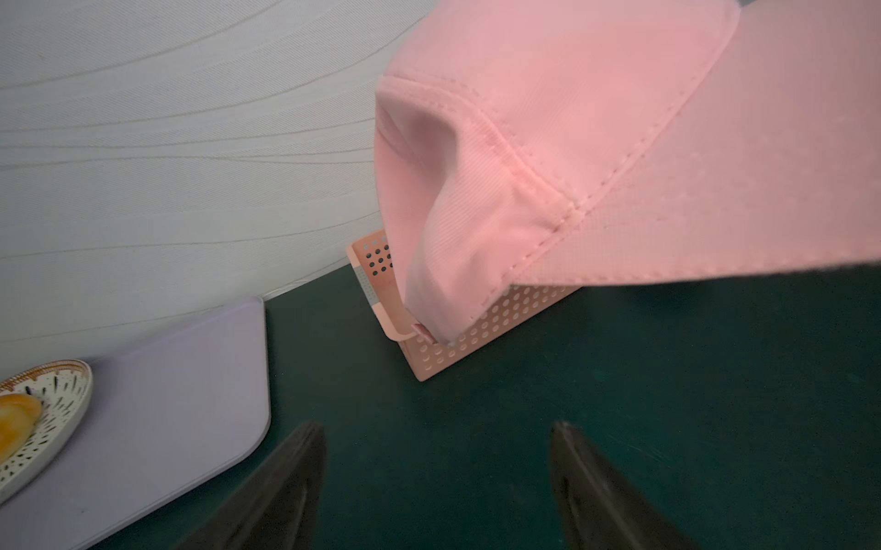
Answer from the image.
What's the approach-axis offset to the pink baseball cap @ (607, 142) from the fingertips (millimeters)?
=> 27 mm
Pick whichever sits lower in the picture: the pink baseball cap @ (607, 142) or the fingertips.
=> the fingertips
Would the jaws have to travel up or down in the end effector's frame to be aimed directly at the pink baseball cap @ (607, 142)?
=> up
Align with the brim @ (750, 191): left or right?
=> right
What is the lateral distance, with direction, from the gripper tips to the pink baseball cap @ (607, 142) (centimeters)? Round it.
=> 5 cm to the right
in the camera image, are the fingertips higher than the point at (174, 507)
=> yes
